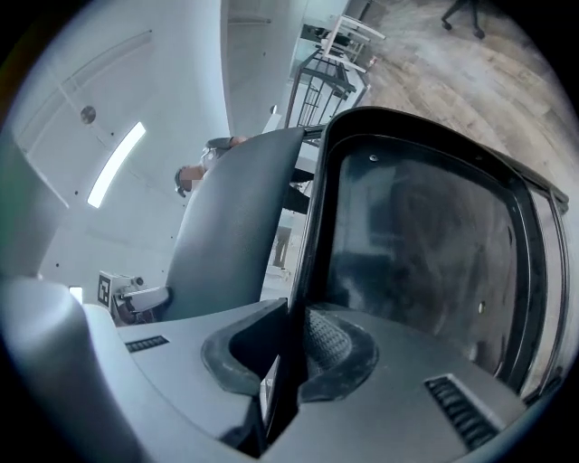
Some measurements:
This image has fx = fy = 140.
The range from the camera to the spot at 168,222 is 2.964 metres.
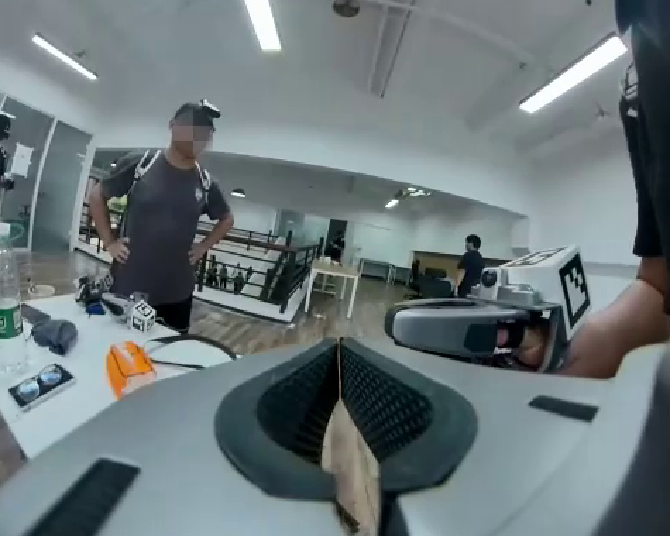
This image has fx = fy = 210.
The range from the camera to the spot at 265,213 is 5.103 metres.
